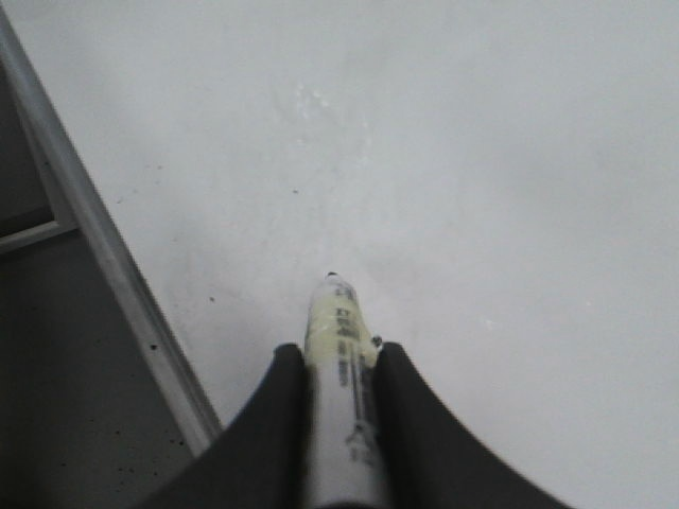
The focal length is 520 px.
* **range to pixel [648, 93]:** 185 millimeters
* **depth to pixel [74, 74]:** 328 millimeters
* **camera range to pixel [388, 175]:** 224 millimeters
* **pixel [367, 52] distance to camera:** 237 millimeters
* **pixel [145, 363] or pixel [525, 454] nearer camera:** pixel [525, 454]
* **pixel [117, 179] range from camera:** 298 millimeters
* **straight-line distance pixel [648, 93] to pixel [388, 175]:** 99 millimeters
